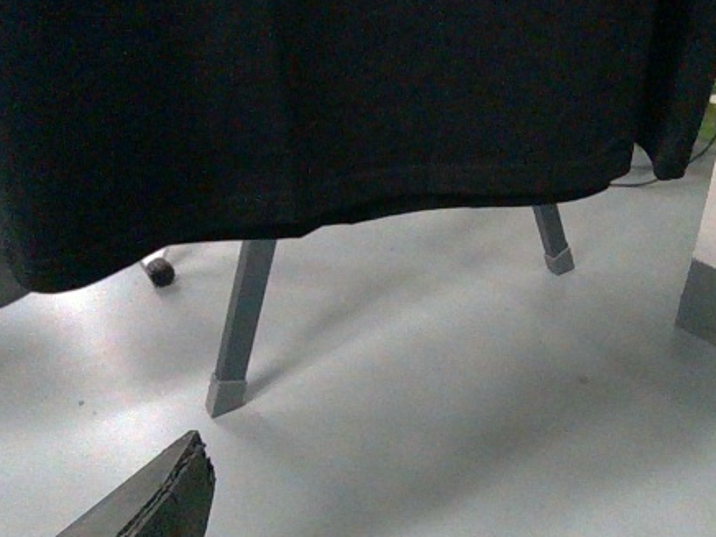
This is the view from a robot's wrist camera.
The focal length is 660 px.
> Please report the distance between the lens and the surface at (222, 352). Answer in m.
0.878 m
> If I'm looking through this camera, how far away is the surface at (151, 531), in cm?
8.1 cm
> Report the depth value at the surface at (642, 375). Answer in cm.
85.1 cm
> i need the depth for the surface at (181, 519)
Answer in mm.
88 mm
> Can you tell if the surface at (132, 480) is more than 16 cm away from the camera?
nope
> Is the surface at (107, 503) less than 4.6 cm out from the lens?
nope
